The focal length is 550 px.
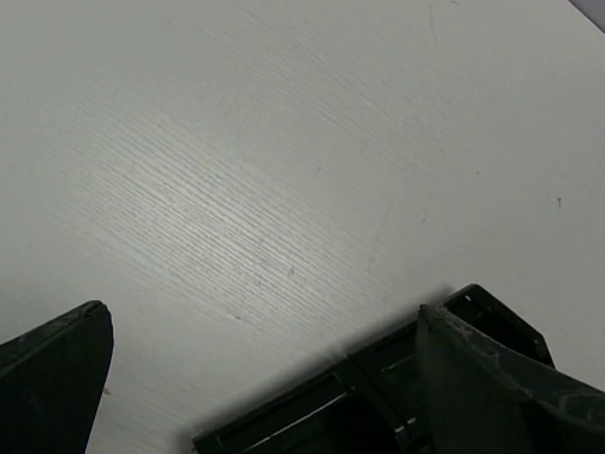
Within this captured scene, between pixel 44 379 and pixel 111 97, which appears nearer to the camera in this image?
pixel 44 379

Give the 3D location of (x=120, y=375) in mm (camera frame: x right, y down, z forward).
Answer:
(-122, 99, 359)

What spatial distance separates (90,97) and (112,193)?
0.220 ft

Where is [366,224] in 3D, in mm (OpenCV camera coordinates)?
(50, -2, 431)

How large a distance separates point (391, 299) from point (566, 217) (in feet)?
0.625

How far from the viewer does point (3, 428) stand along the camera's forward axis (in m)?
0.089

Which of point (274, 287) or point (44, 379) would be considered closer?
point (44, 379)

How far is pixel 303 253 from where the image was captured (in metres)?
0.411

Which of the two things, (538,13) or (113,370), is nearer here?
(113,370)

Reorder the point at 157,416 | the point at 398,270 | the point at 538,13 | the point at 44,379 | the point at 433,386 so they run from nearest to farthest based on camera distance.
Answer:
the point at 44,379 → the point at 433,386 → the point at 157,416 → the point at 398,270 → the point at 538,13

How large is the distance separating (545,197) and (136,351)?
36.8 cm

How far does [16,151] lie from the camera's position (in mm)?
351

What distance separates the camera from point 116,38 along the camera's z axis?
1.244 ft

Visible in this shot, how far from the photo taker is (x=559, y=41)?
0.513 meters

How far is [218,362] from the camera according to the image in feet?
1.254

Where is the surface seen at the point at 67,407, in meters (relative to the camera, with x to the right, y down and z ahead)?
(-0.051, 0.039, 0.115)

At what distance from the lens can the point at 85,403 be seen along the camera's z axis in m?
0.127

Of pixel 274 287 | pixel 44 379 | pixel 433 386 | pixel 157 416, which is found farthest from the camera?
pixel 274 287

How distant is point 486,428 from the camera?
97mm

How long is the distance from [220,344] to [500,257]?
0.250 meters

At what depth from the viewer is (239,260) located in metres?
0.394

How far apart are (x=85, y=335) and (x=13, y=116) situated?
28.1 cm

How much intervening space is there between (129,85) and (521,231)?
34.1 cm
